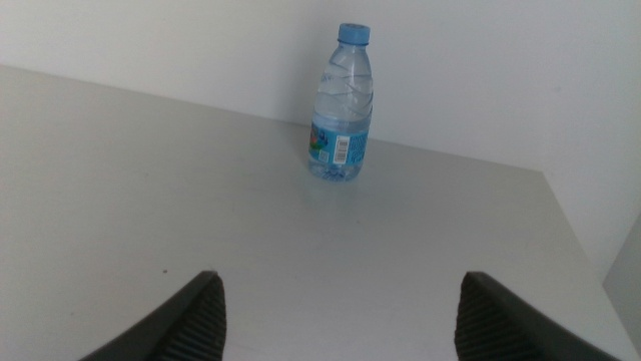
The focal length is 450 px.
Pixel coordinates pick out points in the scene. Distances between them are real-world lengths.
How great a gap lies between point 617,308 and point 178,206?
0.614 m

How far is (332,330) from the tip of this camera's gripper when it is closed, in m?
0.218

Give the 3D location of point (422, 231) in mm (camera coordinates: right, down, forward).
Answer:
(110, 49, 459)

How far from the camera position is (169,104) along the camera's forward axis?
0.674 m

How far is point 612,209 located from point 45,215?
0.687 metres

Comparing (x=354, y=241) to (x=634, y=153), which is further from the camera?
(x=634, y=153)

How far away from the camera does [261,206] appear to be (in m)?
0.463

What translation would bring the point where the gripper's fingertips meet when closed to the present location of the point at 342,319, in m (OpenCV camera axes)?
(0.014, 0.069, 0.217)

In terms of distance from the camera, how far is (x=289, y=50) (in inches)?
24.06

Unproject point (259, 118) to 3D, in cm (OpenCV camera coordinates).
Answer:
(-8.0, -9.5, 67.4)

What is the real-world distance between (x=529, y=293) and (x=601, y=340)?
0.061 meters

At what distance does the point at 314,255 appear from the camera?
40.0 centimetres

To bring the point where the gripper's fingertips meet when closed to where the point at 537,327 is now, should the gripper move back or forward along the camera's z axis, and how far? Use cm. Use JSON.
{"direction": "back", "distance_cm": 3.3}

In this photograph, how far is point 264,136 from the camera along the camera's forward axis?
2.038ft

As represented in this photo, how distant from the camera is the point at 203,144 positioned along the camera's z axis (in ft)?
1.875

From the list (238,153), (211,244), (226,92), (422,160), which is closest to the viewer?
(211,244)

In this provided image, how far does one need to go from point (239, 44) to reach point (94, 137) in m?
0.223

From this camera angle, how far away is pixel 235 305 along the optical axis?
33.4 centimetres

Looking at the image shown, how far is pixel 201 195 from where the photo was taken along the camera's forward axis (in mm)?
465

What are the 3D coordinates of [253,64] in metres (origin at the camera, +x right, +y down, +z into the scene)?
(-0.083, -0.164, 0.631)

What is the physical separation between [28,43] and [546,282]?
2.471 feet

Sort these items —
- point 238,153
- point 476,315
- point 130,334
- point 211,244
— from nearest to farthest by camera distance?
point 130,334
point 476,315
point 211,244
point 238,153

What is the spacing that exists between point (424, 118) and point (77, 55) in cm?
51.4

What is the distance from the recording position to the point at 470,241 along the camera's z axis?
0.455m

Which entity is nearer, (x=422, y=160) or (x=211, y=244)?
(x=211, y=244)

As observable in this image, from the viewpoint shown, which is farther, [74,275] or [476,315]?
[74,275]

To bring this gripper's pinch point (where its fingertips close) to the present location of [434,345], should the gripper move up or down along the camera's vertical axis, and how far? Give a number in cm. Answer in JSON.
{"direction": "down", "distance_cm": 8.4}
